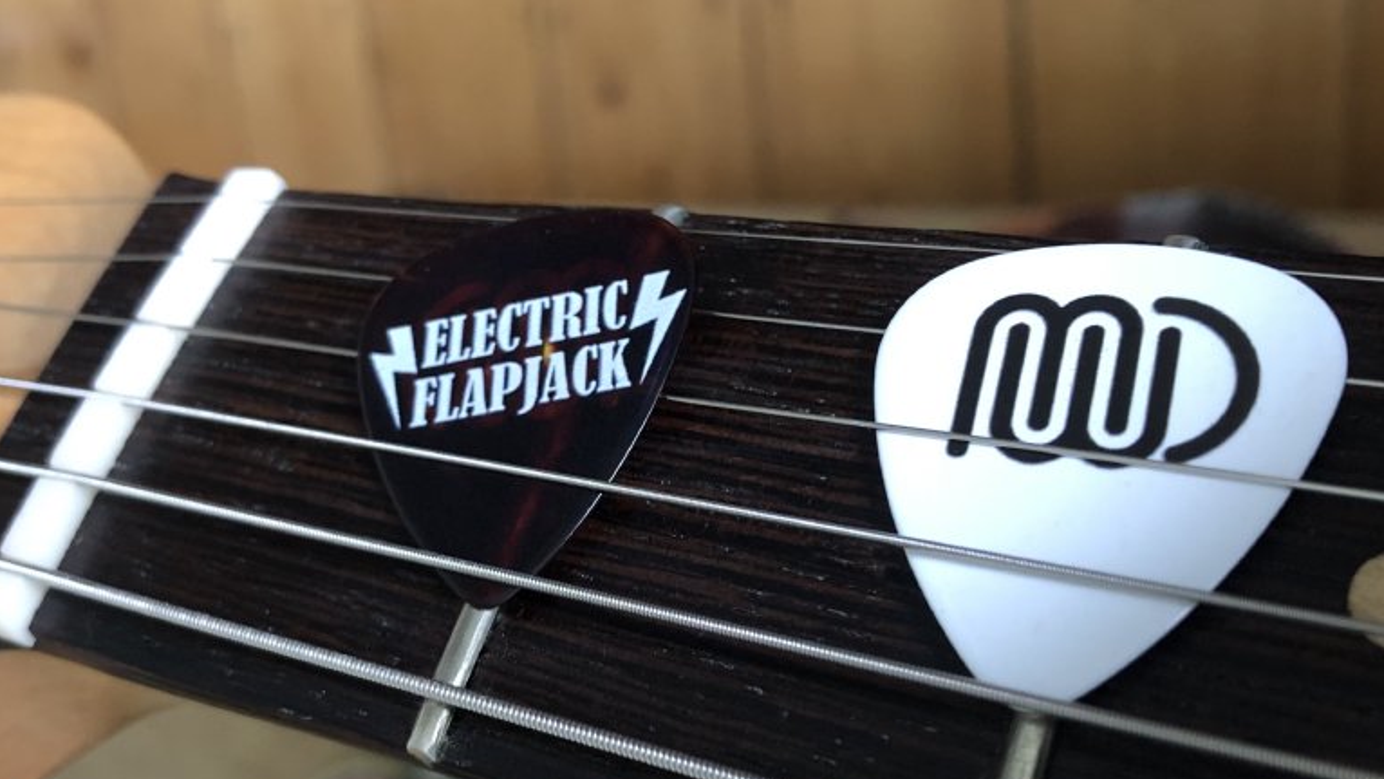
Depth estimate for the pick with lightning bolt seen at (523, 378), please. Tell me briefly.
Depth: 5.4 inches.
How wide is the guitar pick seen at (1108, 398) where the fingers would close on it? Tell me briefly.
Around 1.0 inches, I'd say.
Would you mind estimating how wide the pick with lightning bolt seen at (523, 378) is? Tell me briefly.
About 1.0 inches, judging by the image.
